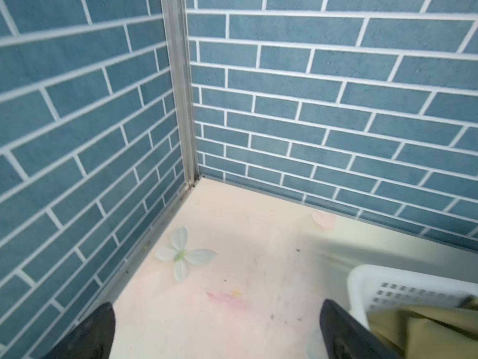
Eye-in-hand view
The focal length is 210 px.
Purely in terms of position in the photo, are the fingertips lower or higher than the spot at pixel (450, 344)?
higher

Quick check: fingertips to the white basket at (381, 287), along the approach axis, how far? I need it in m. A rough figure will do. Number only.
0.12

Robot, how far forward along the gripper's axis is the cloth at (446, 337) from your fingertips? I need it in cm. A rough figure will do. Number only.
6

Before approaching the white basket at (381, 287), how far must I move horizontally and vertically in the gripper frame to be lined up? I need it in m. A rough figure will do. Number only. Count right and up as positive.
0.22, -0.14

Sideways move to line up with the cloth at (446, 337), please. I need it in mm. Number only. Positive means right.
237

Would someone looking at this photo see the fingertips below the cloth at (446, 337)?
no

